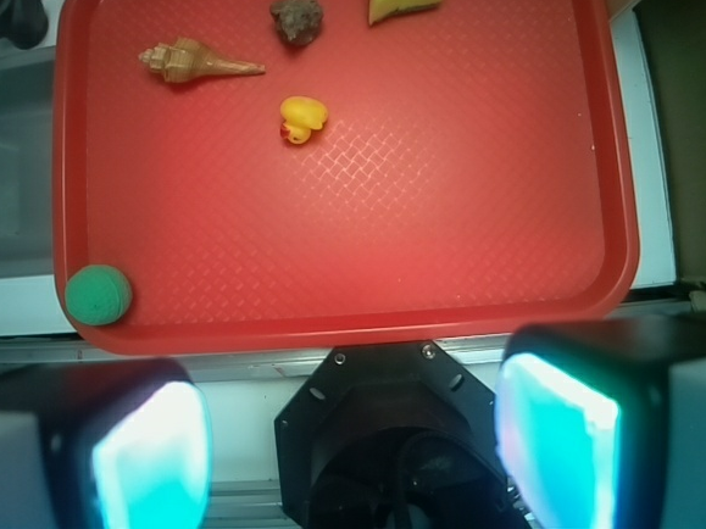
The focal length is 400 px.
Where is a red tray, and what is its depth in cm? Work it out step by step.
Position in the image: (598, 188)
Edges: (53, 155), (625, 126)
Size in the image = √((625 − 53)² + (155 − 126)²) = 573 px
Actual size ≈ 40.9 cm
Depth = focal length × actual size / size in the image = 400 × 40.9 / 573 = 28.6 cm
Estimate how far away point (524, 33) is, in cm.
29.7
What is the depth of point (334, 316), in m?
0.281
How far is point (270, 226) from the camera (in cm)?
28.3
